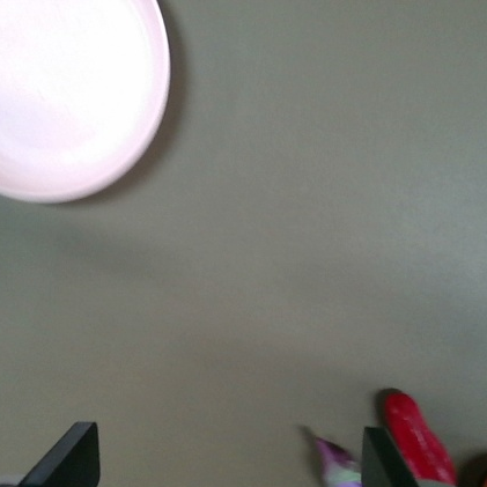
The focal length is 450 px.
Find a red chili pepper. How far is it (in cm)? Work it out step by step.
Position in the image: (423, 451)
Edge pixels: (391, 395), (440, 481)
Size in pixels = sqrt((440 - 391)^2 + (481 - 395)^2) = 99 px
Physical size: about 8.3 cm
Distance from the camera = focal length * physical size / size in pixels = 450 * 8.3 / 99 = 37.7 cm
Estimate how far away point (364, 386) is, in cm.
39.5
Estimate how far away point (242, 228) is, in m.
0.37
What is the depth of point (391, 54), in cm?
34.0
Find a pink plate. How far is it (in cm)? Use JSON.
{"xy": [38, 95], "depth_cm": 33.8}
